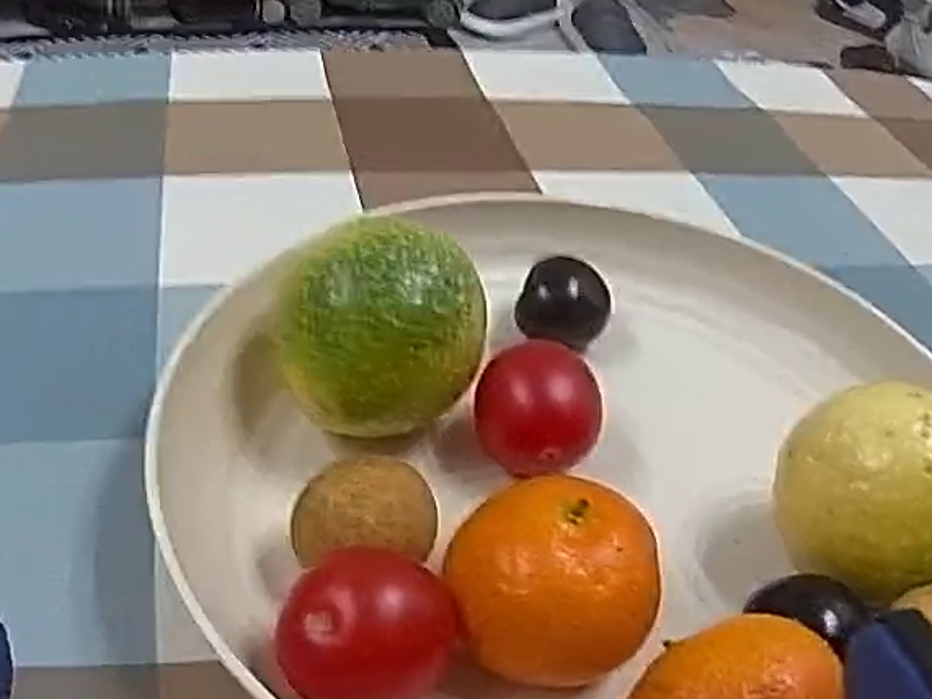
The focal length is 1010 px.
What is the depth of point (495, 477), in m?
0.259
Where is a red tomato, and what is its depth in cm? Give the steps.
Position in the image: (368, 632)
Edges: (289, 593), (439, 679)
Span in the image = √((439 − 289)² + (679 − 593)²) = 173 px
Real span ≈ 3.3 cm
Distance from the camera = focal length × real span ÷ span in the image = 1010 × 3.3 ÷ 173 = 19.3 cm
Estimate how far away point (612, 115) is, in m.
0.466
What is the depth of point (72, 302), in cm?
30.9
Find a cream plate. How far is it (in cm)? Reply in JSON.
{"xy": [720, 345], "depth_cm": 30.7}
